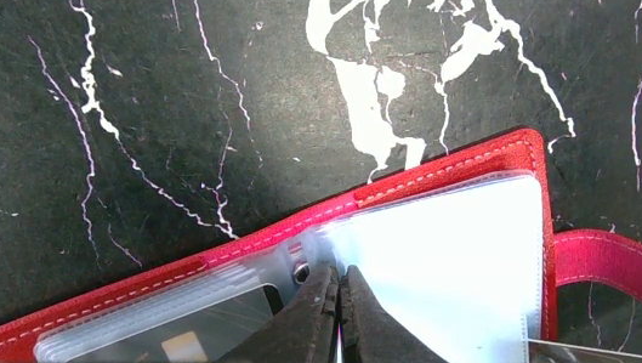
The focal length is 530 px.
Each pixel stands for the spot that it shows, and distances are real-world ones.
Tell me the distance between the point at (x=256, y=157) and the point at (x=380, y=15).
4.6 cm.

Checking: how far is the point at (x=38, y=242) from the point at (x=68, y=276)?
1.1 cm.

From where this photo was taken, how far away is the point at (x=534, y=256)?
15.4 cm.

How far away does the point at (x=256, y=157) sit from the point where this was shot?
13.3 cm.

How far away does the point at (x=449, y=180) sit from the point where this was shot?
14.7 cm.

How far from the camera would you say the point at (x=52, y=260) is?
12.8 cm.

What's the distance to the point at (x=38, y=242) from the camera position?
12.6 cm.

